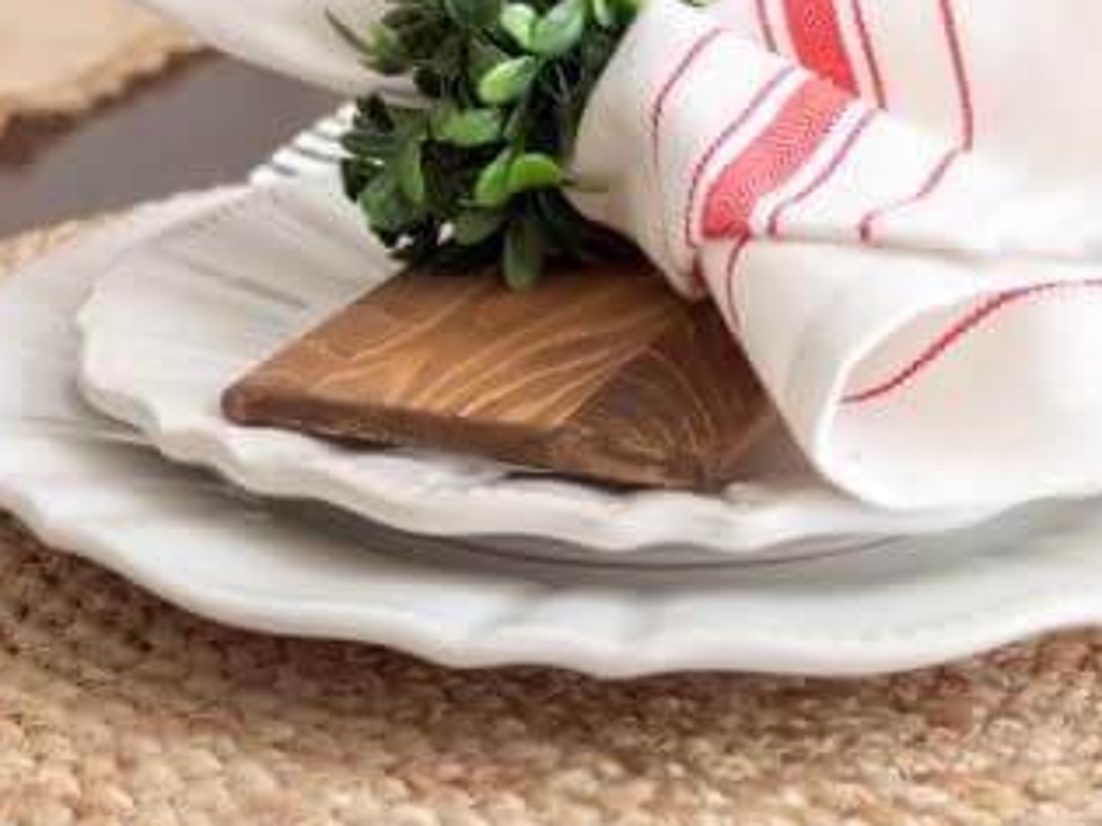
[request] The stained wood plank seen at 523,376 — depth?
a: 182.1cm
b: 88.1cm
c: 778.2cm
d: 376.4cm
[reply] b
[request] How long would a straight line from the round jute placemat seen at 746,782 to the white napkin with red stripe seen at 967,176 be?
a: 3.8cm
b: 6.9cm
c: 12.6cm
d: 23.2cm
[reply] c
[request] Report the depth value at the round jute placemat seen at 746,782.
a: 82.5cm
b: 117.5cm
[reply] a
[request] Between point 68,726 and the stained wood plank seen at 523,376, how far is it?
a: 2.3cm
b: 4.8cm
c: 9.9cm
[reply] c
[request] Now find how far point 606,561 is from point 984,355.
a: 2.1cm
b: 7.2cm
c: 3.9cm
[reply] b
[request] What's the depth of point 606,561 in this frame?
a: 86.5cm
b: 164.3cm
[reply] a
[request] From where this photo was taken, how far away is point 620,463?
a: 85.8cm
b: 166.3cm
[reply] a
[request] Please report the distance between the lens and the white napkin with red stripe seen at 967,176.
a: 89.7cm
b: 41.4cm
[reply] a
